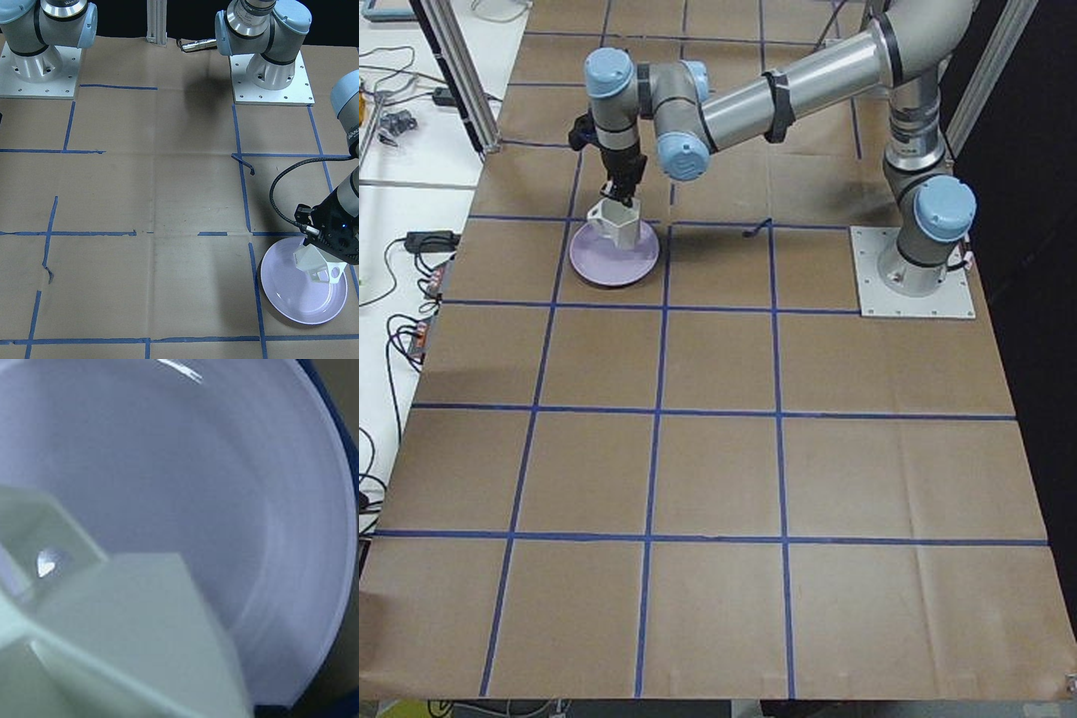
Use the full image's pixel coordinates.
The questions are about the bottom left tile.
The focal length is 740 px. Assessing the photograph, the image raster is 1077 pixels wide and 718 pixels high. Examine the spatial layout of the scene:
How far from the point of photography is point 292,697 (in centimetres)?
27.9

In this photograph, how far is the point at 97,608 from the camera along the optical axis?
177 mm

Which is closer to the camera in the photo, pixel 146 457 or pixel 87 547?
pixel 87 547

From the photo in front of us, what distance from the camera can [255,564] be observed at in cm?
28.7

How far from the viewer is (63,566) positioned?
239 millimetres

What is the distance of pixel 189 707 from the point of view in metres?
0.155

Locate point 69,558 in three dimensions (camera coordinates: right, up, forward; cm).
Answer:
(-3.6, -0.6, 24.4)

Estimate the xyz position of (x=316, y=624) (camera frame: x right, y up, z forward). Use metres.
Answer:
(0.051, -0.032, 0.280)

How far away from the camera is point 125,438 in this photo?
277 mm

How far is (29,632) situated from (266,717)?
5.3 centimetres

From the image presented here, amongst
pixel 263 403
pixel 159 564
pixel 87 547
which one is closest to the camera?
pixel 159 564

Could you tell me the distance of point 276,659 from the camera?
0.286 m

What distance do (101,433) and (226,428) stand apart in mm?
47

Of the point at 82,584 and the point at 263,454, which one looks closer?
the point at 82,584

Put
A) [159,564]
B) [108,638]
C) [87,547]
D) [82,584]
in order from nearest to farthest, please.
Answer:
[108,638], [82,584], [159,564], [87,547]

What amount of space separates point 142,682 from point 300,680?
0.133 m

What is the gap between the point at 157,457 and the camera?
279mm

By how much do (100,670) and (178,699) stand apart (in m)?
0.018

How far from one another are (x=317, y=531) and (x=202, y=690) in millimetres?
129

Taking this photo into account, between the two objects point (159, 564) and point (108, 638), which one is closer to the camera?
point (108, 638)

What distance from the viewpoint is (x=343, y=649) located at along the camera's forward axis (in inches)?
11.80

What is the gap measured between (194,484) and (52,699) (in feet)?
0.367

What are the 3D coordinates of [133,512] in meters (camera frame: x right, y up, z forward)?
(-0.017, 0.010, 0.283)
